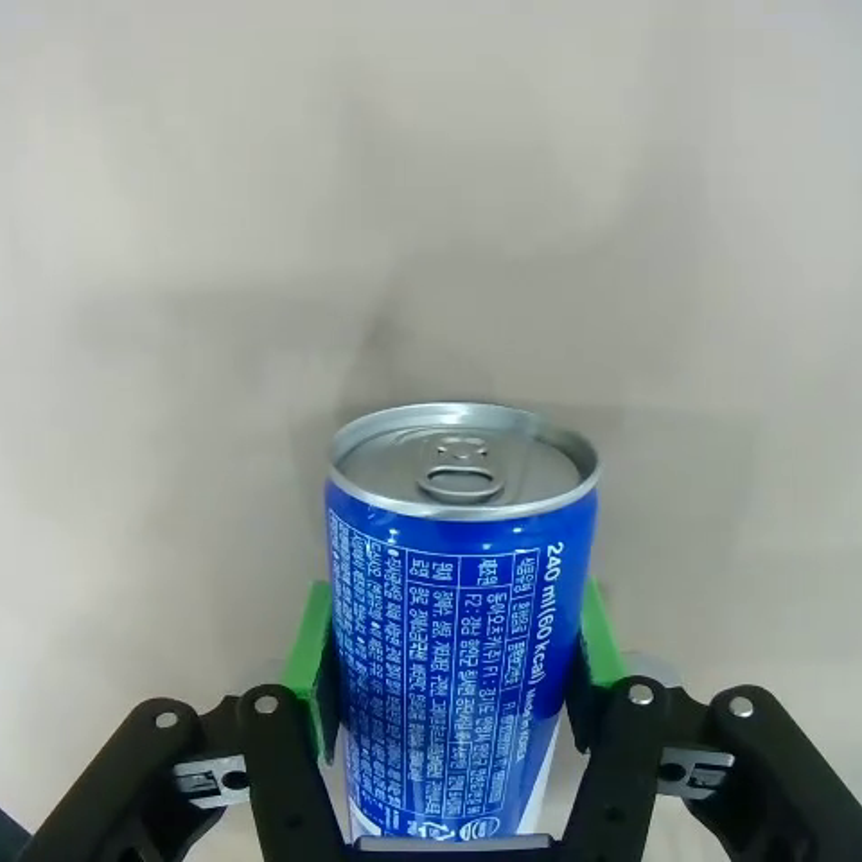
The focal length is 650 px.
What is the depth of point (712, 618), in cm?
15.5
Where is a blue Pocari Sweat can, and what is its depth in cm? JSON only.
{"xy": [460, 503], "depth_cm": 10.6}
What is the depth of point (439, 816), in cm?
12.0
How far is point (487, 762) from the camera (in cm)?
11.6
